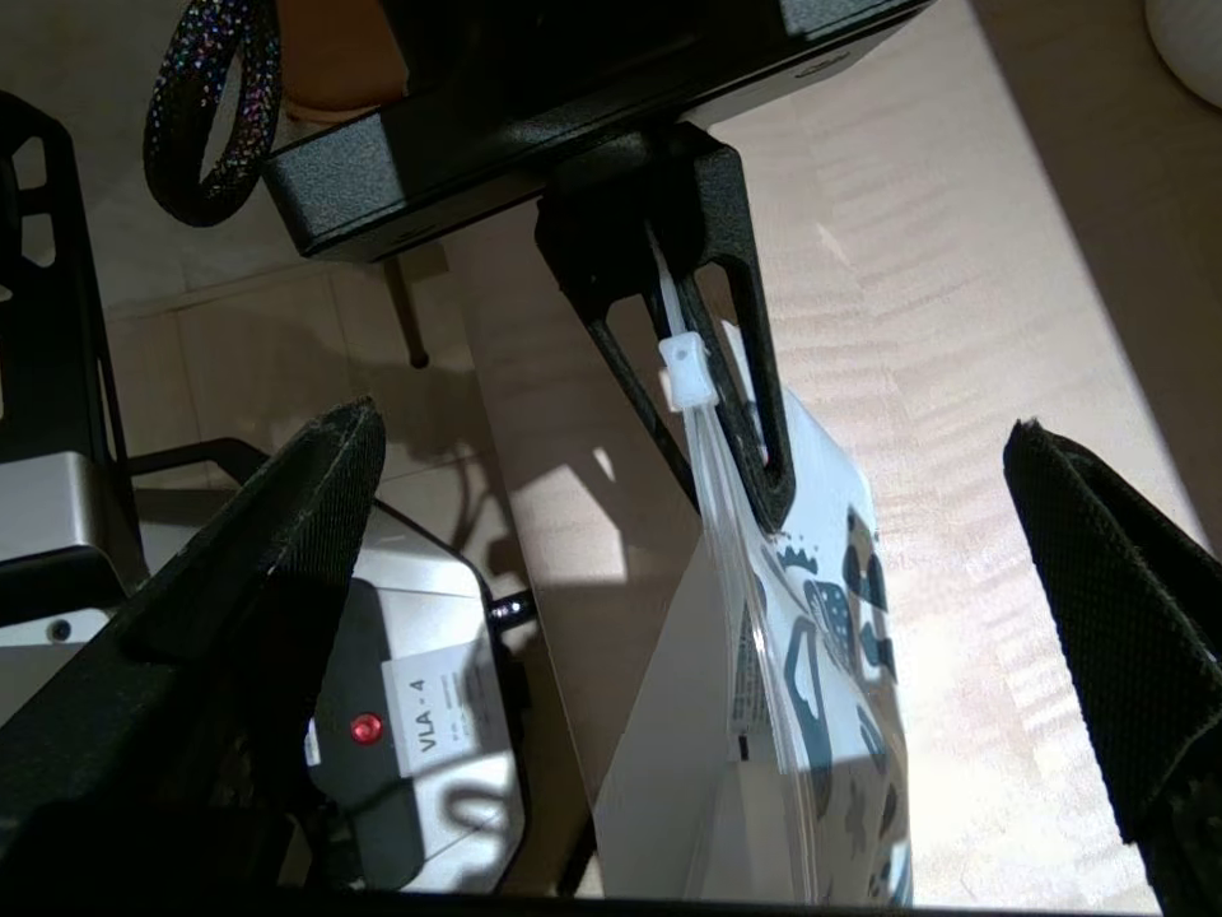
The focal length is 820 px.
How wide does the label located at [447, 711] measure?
Approximately 10.0 cm.
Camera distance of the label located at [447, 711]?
Maybe 72.5 cm.
